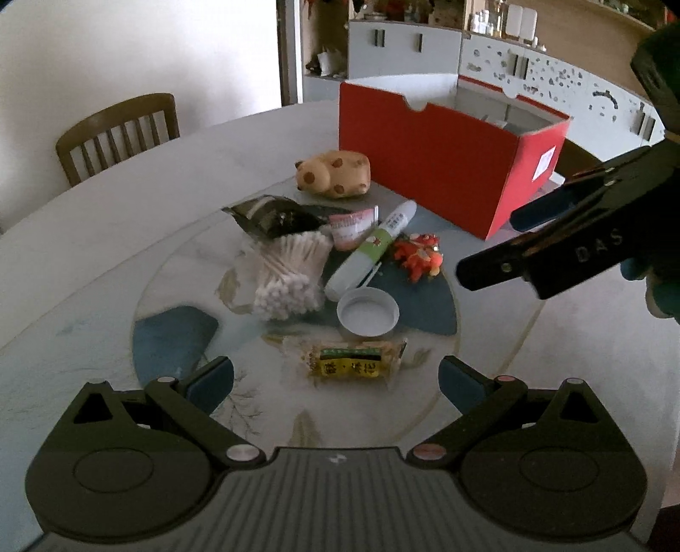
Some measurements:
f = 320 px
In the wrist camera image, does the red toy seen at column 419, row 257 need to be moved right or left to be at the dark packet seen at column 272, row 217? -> left
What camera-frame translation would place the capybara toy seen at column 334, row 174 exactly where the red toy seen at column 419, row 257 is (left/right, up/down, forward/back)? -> 6.6cm right, 8.5cm down, 5.8cm back
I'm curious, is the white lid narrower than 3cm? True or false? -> false
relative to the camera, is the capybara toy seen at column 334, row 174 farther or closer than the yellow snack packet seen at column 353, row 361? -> farther
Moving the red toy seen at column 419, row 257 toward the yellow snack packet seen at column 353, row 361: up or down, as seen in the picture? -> down
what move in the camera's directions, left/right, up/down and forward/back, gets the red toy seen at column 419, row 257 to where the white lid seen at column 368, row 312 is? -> 4.2cm left, 3.9cm down, 3.0cm back
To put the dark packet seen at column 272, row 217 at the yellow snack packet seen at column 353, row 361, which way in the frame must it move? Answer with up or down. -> down
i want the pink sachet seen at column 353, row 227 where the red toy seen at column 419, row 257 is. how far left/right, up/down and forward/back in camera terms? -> 5.0cm right, 2.4cm down, 1.2cm back
